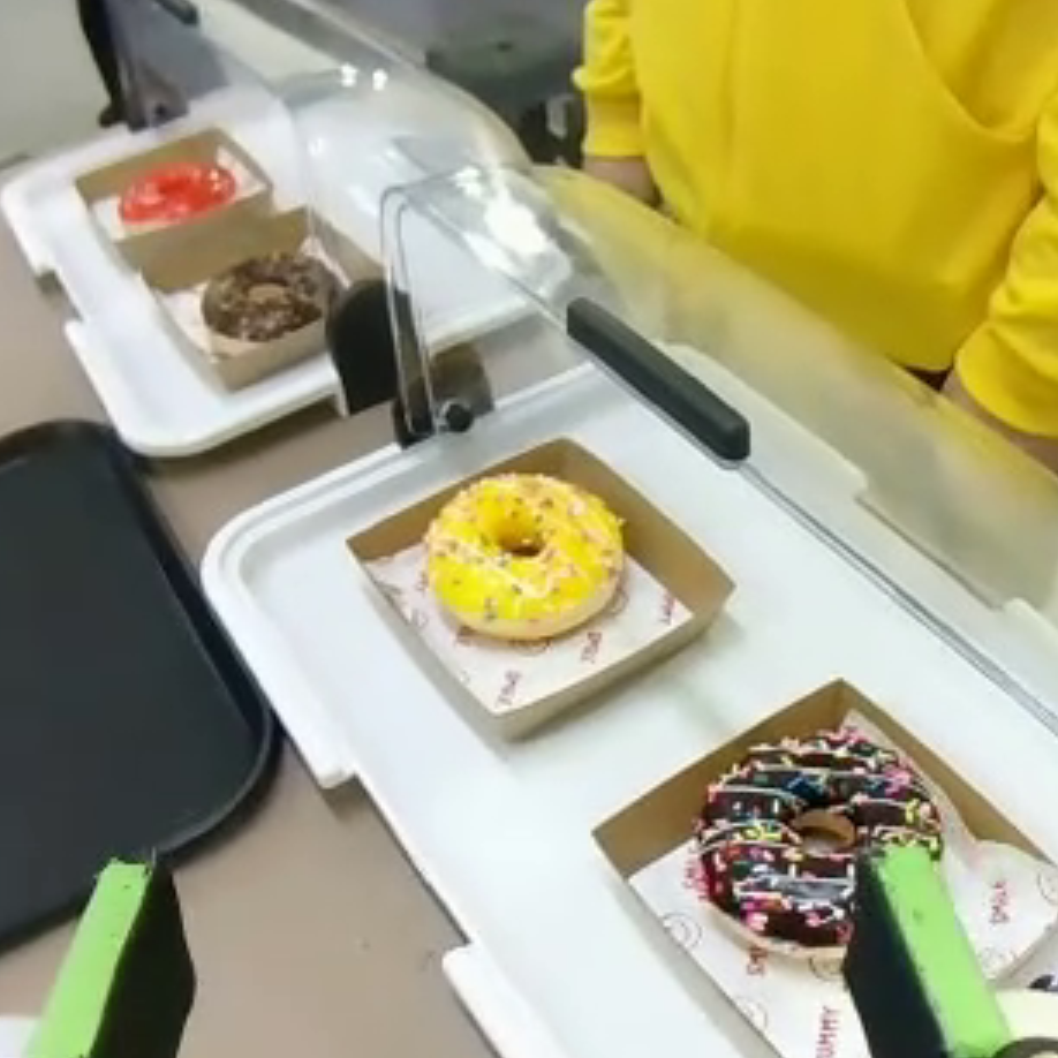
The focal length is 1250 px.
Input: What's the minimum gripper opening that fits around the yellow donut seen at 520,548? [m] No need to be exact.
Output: I'd put it at 0.09 m.
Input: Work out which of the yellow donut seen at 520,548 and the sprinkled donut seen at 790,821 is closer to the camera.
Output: The sprinkled donut is closest.
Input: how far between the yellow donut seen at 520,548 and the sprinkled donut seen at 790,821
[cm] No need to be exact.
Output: About 21 cm apart.
